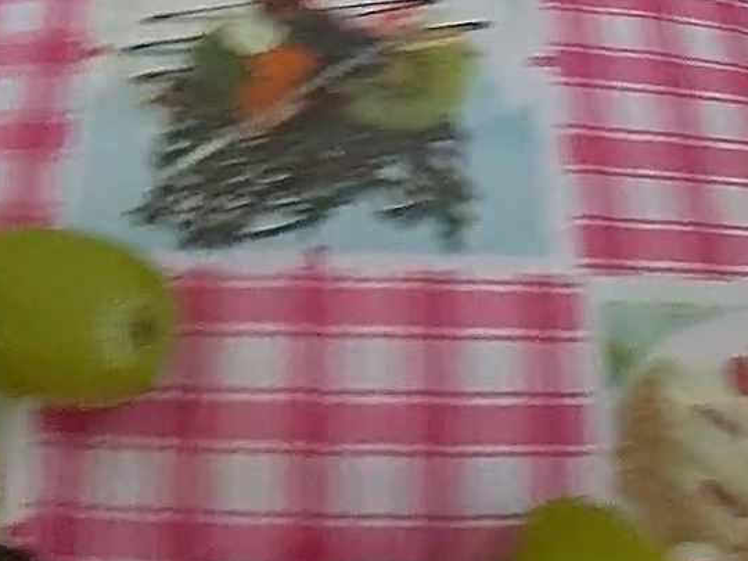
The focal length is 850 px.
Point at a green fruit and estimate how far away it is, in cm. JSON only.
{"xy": [43, 315], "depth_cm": 15.3}
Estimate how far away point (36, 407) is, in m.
0.178
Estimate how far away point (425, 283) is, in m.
0.190
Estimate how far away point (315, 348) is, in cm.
18.5
